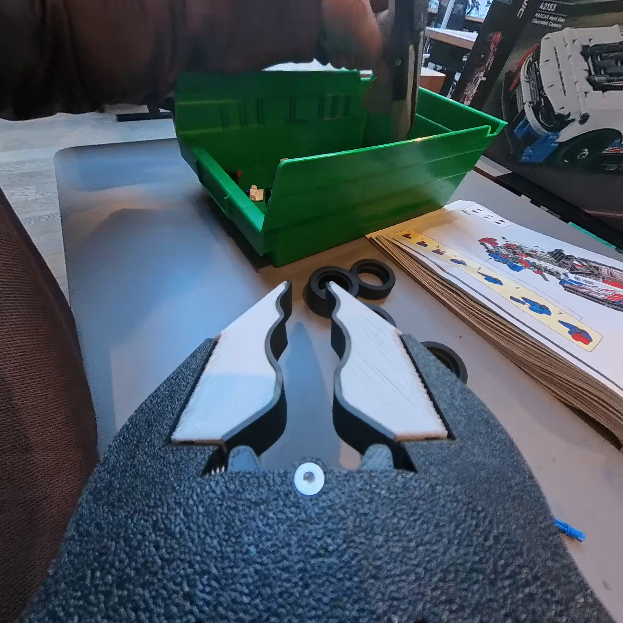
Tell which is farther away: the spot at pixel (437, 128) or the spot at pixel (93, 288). Probably the spot at pixel (437, 128).
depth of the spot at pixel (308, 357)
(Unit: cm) Roughly 19.9 cm.
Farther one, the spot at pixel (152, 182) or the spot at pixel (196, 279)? The spot at pixel (152, 182) is further away.
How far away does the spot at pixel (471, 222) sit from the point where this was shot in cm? Roughly 32.6 cm.
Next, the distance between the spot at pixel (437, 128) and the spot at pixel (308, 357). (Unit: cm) Close to 34.2 cm.
